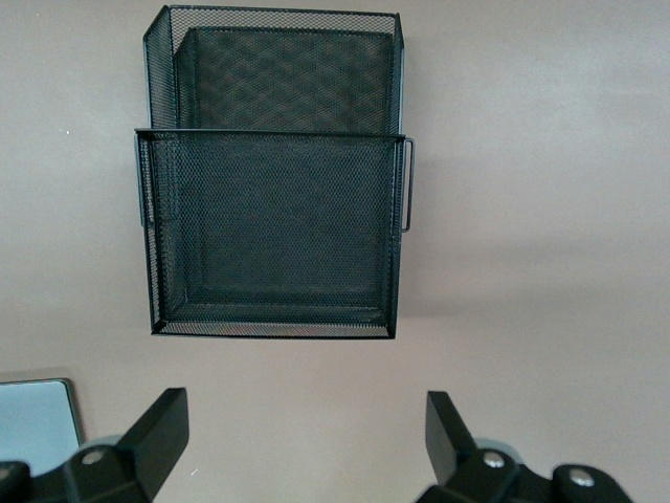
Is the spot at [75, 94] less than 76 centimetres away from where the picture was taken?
Yes
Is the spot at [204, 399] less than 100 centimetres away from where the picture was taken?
Yes
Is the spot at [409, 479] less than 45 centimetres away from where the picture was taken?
No
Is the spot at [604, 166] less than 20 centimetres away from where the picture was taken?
No
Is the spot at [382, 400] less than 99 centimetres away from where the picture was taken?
Yes
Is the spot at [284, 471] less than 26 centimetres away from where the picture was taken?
No
